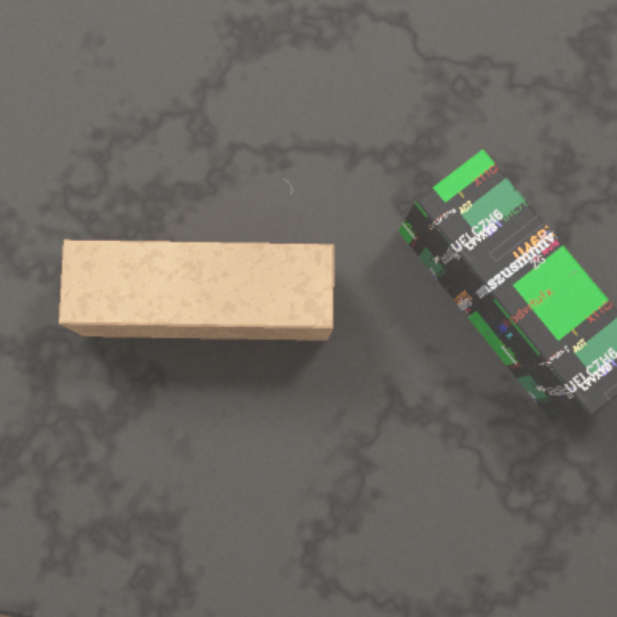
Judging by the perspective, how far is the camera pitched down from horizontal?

~83°

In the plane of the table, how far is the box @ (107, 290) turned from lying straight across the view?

~1°

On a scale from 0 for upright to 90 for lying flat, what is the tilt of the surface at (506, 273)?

~90°

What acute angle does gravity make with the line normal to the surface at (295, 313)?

~0°

